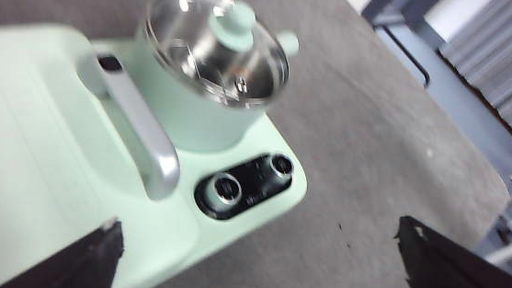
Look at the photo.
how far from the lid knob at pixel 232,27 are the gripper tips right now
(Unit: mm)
approx. 301 mm
